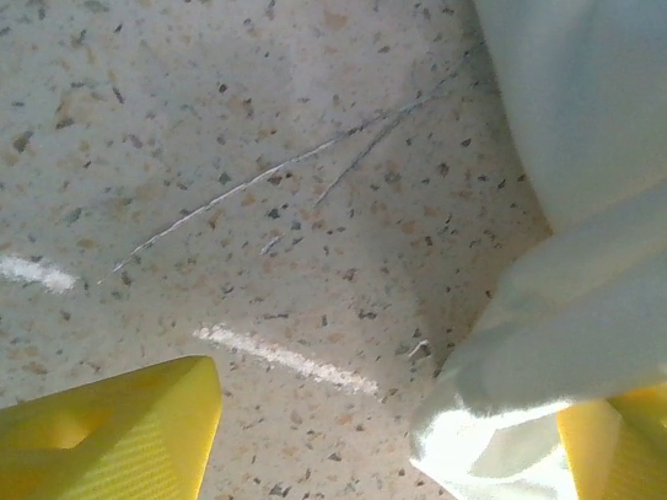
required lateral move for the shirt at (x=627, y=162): right
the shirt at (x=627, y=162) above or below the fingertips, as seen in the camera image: above
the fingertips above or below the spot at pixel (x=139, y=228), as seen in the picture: below
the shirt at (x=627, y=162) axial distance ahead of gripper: 4.7 cm
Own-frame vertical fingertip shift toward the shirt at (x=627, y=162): up
